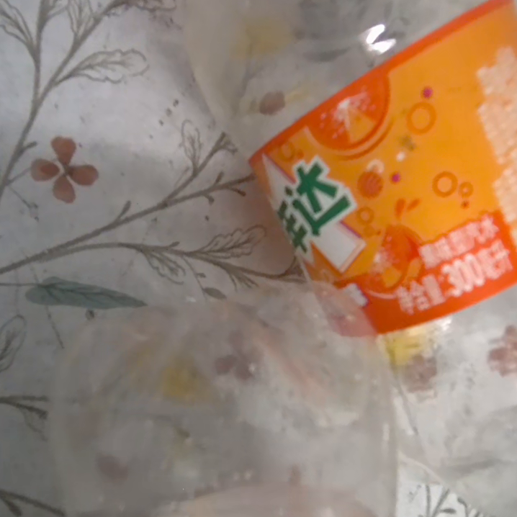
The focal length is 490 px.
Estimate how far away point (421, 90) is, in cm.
7.9
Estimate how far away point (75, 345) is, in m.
0.117
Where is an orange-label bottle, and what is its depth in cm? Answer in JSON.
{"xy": [421, 183], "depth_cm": 8.2}
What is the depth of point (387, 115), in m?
0.080
